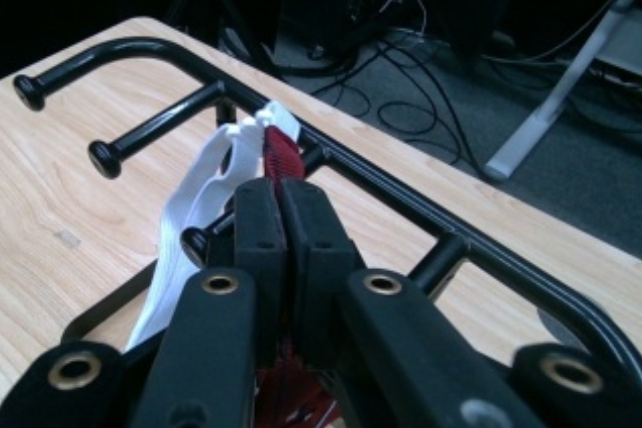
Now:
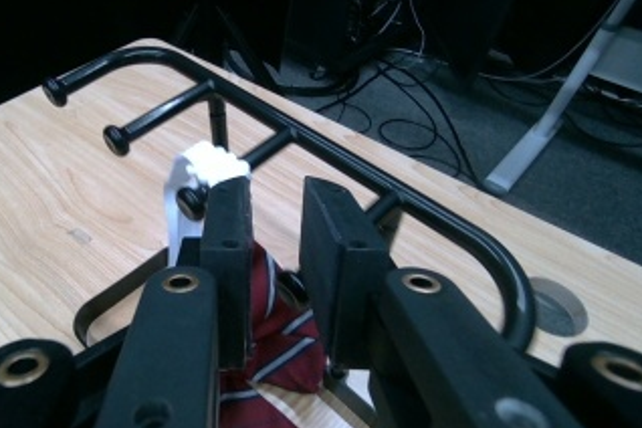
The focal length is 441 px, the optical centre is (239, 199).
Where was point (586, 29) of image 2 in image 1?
[593, 11]
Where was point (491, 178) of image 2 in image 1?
[491, 164]
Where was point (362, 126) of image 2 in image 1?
[361, 109]
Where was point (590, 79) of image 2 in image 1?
[595, 63]
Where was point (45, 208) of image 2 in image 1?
[29, 207]
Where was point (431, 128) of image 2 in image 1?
[431, 111]
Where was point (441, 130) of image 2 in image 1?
[441, 113]
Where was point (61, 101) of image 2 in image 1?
[38, 106]
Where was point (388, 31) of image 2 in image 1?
[389, 9]
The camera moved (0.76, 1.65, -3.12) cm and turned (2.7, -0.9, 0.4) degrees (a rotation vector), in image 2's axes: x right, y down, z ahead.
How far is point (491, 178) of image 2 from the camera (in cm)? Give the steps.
Same point in image 1: (491, 164)
Lens distortion: small
Without the rotation = (491, 164) rotated by (-2.7, 0.9, -0.4) degrees = (499, 183)
Shift in x = 499 - 491 = 8 px, too small to triangulate
Depth ≈ 131.1 cm
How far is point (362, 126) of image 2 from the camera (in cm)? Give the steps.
Same point in image 1: (361, 109)
Lens distortion: small
Without the rotation = (361, 109) rotated by (-2.7, 0.9, -0.4) degrees = (367, 129)
Shift in x = 367 - 362 = 5 px, too small to triangulate
Depth ≈ 155.1 cm
